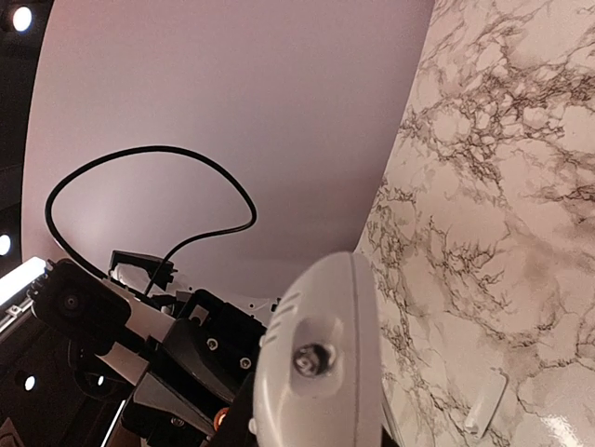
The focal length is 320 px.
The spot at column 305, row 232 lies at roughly 74.2cm from the camera.
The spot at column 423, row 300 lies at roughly 36.9cm from the camera.
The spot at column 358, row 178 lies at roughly 70.2cm from the camera.
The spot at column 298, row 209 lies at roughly 72.4cm from the camera.
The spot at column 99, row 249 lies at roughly 75.4cm from the camera.
